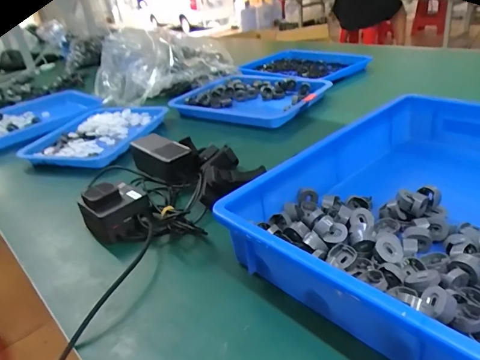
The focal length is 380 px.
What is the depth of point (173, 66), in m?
0.981
